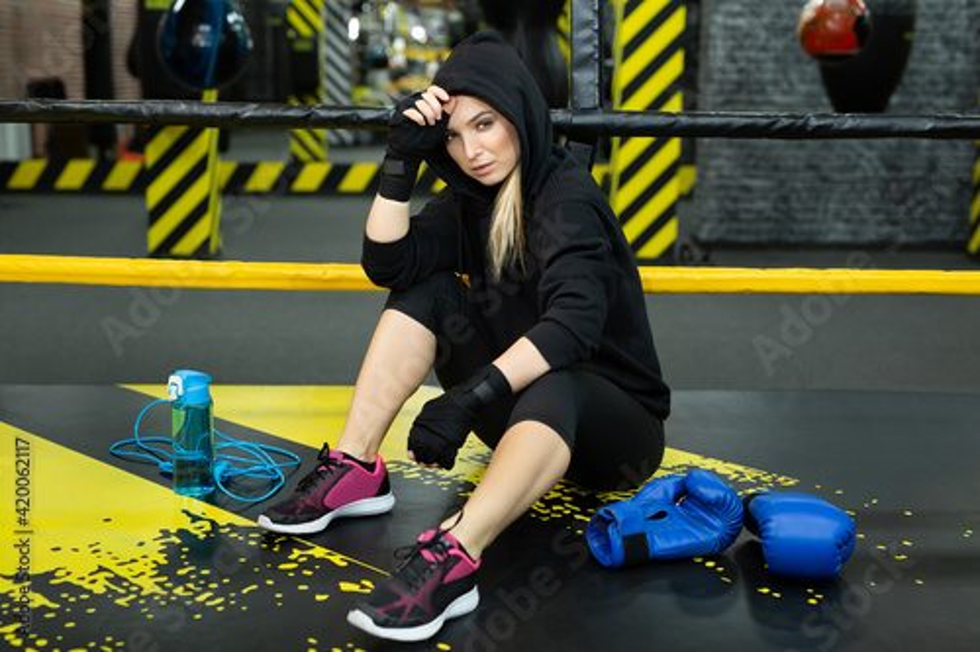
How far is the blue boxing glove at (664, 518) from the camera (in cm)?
152.1
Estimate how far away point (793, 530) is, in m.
1.447
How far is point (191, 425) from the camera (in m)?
1.761
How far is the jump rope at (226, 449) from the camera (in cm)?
191.1
